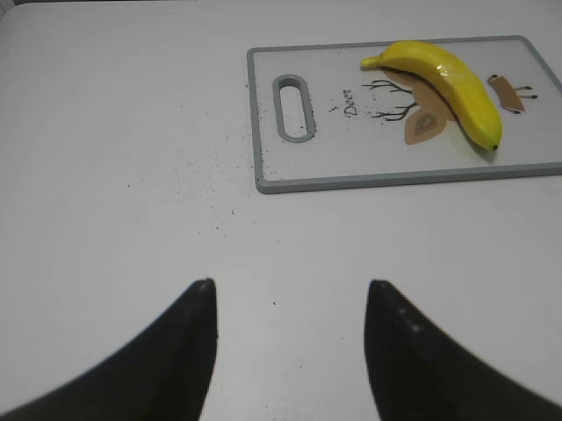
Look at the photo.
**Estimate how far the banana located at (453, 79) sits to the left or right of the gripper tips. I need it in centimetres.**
right by 17.4 cm

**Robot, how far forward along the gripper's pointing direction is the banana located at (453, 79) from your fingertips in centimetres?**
37.0 cm

